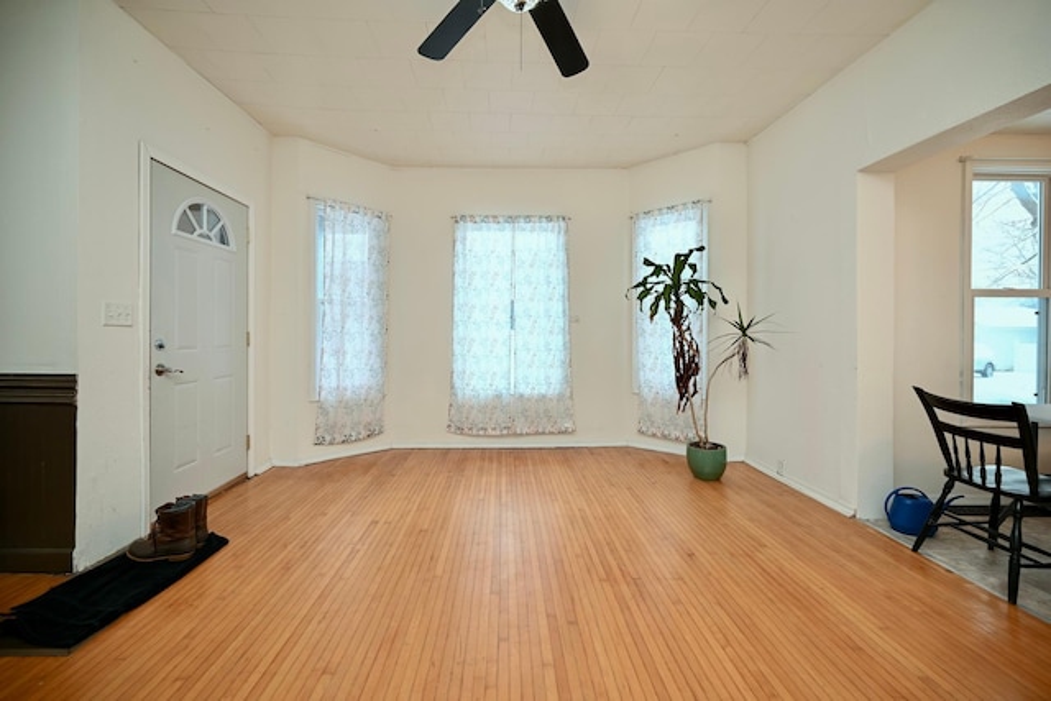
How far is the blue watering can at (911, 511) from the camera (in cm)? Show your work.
Edge pixels: (908, 486), (908, 535)
Real size ~ 28.4 cm
Apparent size = 535 - 486 = 49 px
Focal length ~ 450 px
Depth = focal length * real size / apparent size = 450 * 28.4 / 49 = 260.8 cm
